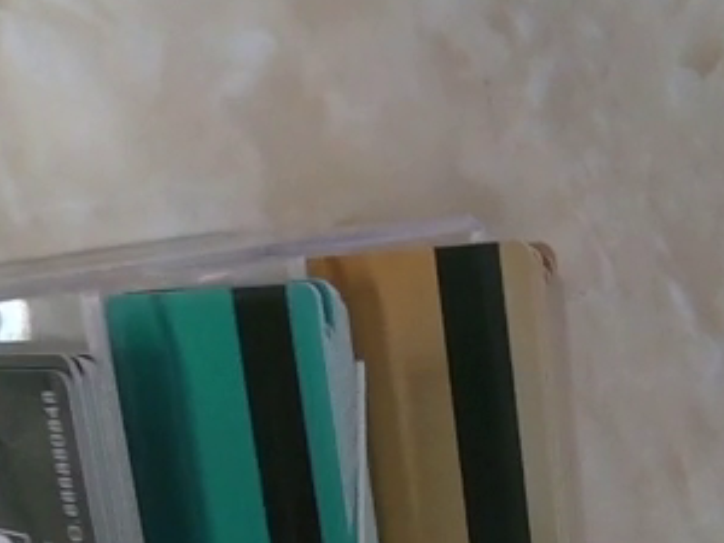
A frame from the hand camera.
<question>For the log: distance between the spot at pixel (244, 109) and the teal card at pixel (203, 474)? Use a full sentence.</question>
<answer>The segment joining the spot at pixel (244, 109) and the teal card at pixel (203, 474) has a length of 93 millimeters.</answer>
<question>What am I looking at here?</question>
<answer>This is a close view of plastic cards standing in a clear holder, with a teal one and a gold one showing dark stripes and a dark grey one at the left edge, all against a marbled beige surface.</answer>
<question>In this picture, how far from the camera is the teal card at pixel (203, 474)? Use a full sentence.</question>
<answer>The camera depth at the teal card at pixel (203, 474) is 149 millimeters.</answer>
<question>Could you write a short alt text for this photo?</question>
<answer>Teal, gold and dark grey cards in a clear plastic holder on a mottled beige surface.</answer>
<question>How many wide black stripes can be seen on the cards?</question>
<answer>There are two wide black stripes.</answer>
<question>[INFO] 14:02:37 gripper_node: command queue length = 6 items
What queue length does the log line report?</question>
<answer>The log line reports a queue length of 6 items.</answer>
